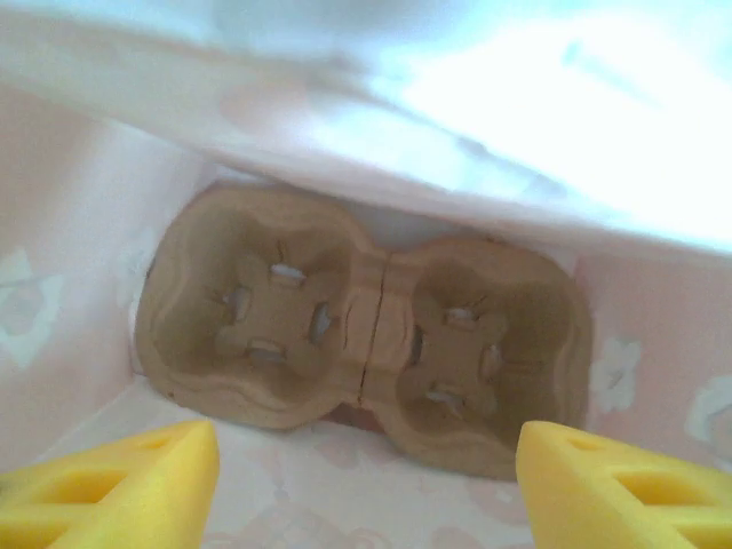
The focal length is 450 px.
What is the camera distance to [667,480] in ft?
0.228

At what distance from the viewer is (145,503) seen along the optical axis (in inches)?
2.58

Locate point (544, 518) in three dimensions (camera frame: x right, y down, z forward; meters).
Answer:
(0.033, 0.044, 0.081)

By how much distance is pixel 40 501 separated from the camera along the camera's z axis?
0.063m

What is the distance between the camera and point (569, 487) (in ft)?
0.235

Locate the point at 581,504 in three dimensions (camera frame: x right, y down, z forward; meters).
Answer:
(0.034, 0.035, 0.068)

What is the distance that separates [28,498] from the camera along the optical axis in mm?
62

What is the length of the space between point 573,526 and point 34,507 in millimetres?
79

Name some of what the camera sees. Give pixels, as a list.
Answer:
- cardboard carrier (366, 332)

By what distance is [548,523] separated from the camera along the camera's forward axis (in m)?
0.080

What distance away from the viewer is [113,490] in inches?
2.55

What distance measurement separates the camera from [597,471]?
0.069 m
